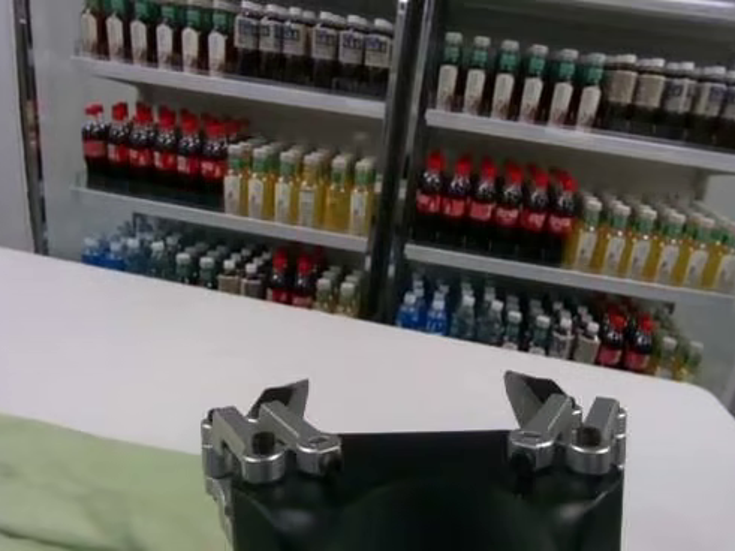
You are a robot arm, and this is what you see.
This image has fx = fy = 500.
* **the surface at 515,66 vs the surface at 351,280 closest:** the surface at 515,66
* **the surface at 119,128 z distance from camera:** 4.8 ft
* **distance from camera to the surface at 294,379:** 1.7 ft
